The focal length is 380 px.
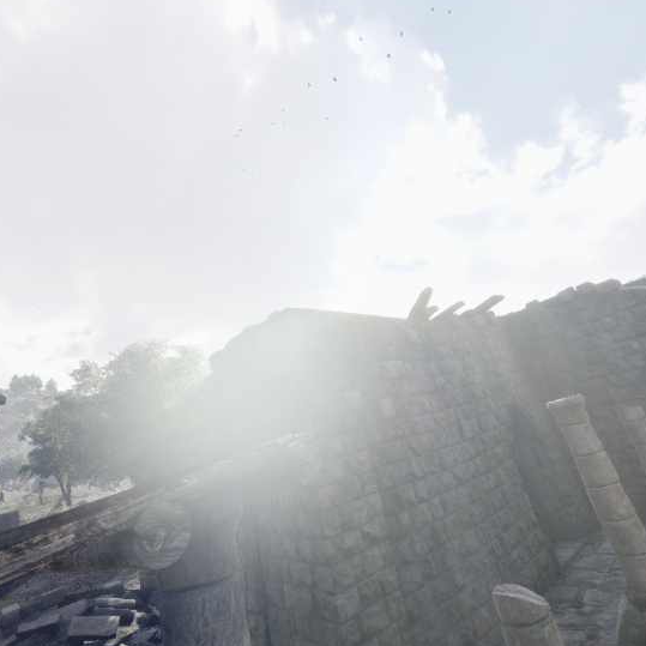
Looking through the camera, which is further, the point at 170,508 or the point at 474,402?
the point at 474,402

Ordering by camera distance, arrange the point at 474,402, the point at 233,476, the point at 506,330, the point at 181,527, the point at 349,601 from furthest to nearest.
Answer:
the point at 506,330
the point at 474,402
the point at 349,601
the point at 233,476
the point at 181,527

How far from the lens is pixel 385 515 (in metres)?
7.09

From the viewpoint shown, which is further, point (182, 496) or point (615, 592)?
point (615, 592)

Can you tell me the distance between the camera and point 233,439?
8.97m

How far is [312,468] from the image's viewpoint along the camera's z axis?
2.62 meters

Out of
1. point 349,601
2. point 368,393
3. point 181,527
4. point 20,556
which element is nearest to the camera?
point 20,556

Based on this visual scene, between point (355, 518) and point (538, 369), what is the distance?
958cm

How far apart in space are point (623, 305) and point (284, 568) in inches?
461

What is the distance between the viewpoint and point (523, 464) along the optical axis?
1195cm

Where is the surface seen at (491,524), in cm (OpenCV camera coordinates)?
(382, 458, 886)

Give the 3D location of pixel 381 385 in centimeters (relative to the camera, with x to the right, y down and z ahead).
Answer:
(127, 137, 841)

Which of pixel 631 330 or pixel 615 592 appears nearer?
pixel 615 592

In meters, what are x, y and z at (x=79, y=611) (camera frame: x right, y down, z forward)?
(-6.54, 7.77, 10.43)

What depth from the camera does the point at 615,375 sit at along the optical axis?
1162 centimetres

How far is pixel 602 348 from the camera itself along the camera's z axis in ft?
39.0

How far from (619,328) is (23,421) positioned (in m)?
40.2

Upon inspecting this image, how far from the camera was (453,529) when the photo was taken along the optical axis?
8020 millimetres

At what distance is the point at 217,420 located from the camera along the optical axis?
9597 mm

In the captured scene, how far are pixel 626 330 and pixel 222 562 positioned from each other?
1323cm

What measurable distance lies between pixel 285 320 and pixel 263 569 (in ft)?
16.7

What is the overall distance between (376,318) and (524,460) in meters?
7.07

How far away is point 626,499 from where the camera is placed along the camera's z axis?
639cm
